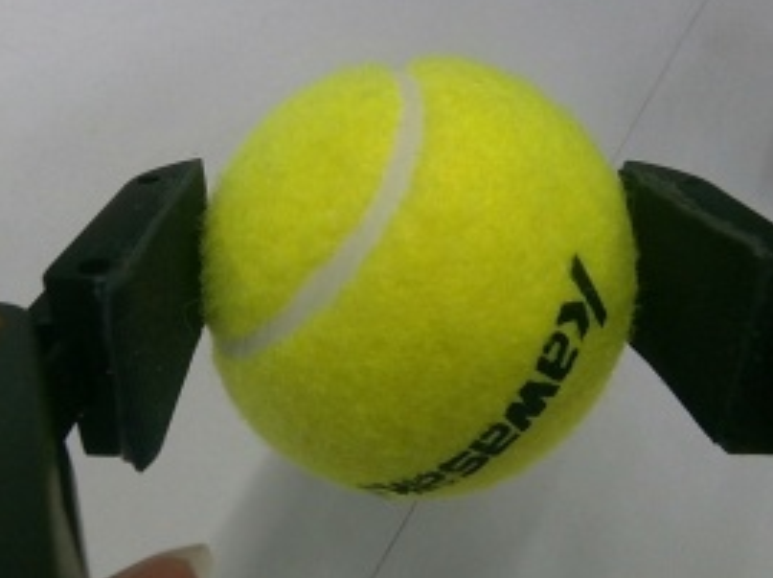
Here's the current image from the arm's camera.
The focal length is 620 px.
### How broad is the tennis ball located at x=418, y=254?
approximately 6.5 cm

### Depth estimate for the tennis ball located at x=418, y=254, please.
approximately 7.7 cm

